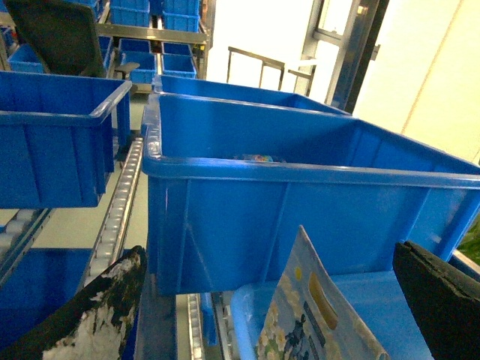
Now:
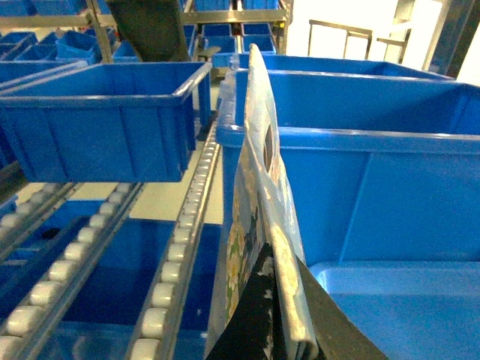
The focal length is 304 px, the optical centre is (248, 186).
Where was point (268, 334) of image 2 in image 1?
on the gripper
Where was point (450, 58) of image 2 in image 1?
[347, 95]
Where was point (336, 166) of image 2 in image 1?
[258, 194]
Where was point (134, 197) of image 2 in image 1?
[39, 225]
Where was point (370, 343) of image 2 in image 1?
on the gripper
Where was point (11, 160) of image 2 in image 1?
out of view
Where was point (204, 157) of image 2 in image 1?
[123, 179]
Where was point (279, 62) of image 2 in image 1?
[201, 88]
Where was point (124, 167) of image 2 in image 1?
[27, 191]
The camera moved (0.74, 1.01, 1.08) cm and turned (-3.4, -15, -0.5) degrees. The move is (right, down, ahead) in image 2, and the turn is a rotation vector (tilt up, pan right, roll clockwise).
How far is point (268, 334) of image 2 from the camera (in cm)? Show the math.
Match in image 1: it moves with the camera, so can't triangulate
Estimated depth ≈ 6.3 cm
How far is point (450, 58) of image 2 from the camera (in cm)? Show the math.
Match in image 1: (347, 95)
Lens distortion: small
Without the rotation = (347, 95) rotated by (3.4, 15, 0.5) degrees = (450, 62)
Parallax in y = 62 − 58 = 4 px, too small to triangulate
Estimated depth ≈ 69.7 cm
